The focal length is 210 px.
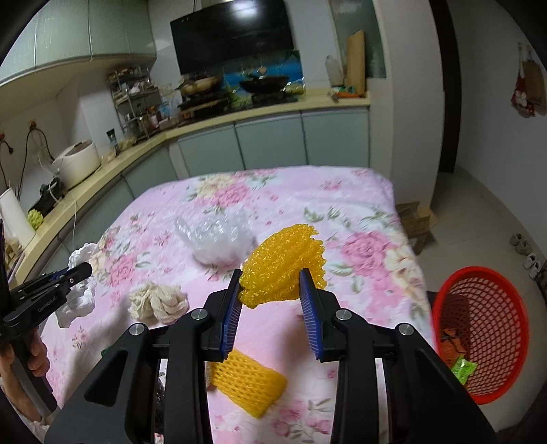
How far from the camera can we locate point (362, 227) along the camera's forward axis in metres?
0.29

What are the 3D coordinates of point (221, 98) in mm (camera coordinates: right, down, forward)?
(-318, -797, 1140)

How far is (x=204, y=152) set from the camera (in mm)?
1136

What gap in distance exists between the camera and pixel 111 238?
1.312 ft

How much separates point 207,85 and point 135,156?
2.089 ft

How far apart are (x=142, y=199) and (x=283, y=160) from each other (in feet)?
2.73

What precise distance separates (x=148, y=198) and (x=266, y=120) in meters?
0.77

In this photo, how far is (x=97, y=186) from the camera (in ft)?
1.91

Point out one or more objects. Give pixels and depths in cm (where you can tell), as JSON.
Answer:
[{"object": "clear crumpled plastic bag", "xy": [218, 239]}, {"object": "red plastic mesh basket", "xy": [479, 328]}, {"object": "cream knitted rag", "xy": [158, 302], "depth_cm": 20.9}, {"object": "bright yellow foam fruit net", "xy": [283, 269]}]

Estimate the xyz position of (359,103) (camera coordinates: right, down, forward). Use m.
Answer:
(0.464, -0.637, 0.913)

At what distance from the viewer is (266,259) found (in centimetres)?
12.8

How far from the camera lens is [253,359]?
170mm

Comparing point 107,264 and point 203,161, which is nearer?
point 107,264

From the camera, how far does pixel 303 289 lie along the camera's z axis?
0.348 feet

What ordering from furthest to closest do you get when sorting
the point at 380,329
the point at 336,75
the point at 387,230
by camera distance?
the point at 336,75, the point at 387,230, the point at 380,329

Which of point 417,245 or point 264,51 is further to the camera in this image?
point 264,51

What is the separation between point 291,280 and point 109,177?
0.87 metres

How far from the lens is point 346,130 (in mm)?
1020
